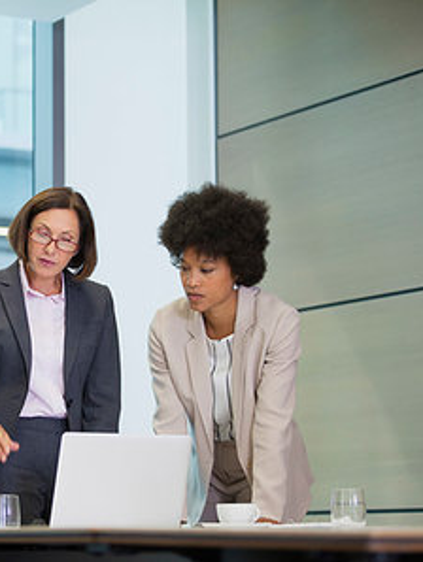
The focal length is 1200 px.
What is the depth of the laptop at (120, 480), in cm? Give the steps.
Edges: (56, 479), (187, 479)
True size ≈ 28.2 cm
Size in the image = 187 - 56 = 131 px
Distance = focal length · true size / size in the image = 1200 · 28.2 / 131 = 258.3 cm
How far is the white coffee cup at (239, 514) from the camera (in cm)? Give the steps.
Edges: (216, 513), (259, 513)
True size ≈ 10.4 cm
Size in the image = 259 - 216 = 43 px
Distance = focal length · true size / size in the image = 1200 · 10.4 / 43 = 290.2 cm
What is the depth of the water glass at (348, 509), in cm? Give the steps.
Edges: (348, 487), (348, 525)
True size ≈ 9.0 cm
Size in the image = 525 - 487 = 38 px
Distance = focal length · true size / size in the image = 1200 · 9.0 / 38 = 284.2 cm
